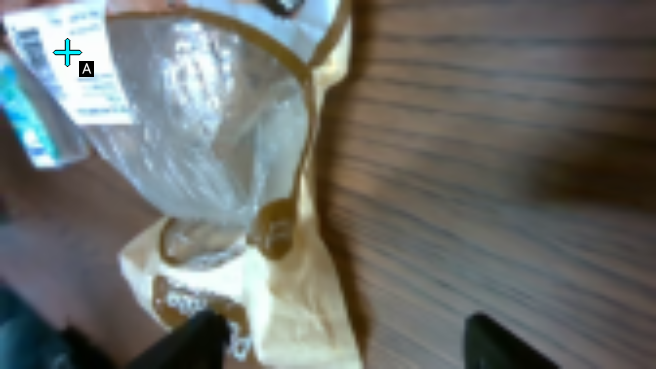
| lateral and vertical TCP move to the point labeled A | left 10 cm and up 7 cm |
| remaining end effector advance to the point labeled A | 6 cm |
